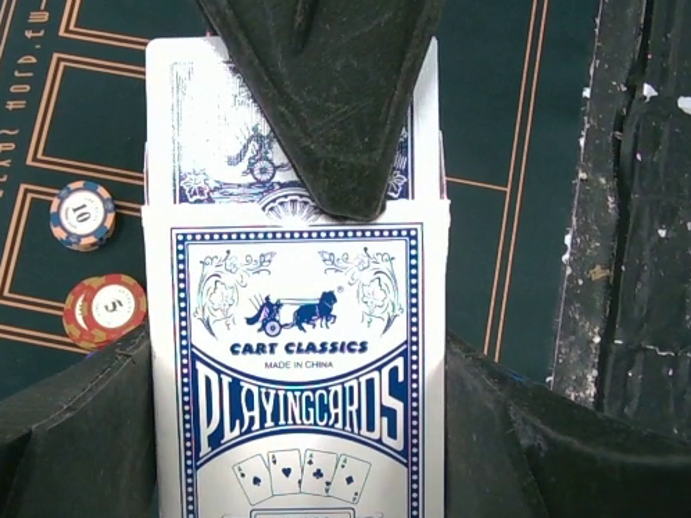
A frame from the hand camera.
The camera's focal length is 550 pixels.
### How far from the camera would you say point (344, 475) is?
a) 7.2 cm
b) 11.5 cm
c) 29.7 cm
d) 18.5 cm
a

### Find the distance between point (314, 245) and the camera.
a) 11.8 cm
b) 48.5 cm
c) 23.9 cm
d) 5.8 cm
a

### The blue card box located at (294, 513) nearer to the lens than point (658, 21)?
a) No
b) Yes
b

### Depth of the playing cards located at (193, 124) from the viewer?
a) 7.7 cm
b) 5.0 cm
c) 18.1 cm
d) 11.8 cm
d

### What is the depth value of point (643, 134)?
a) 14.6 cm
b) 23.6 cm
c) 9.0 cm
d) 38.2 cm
d

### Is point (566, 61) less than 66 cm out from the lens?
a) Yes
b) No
a

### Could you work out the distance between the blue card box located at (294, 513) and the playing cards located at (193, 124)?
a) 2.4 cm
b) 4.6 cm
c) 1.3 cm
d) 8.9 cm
d

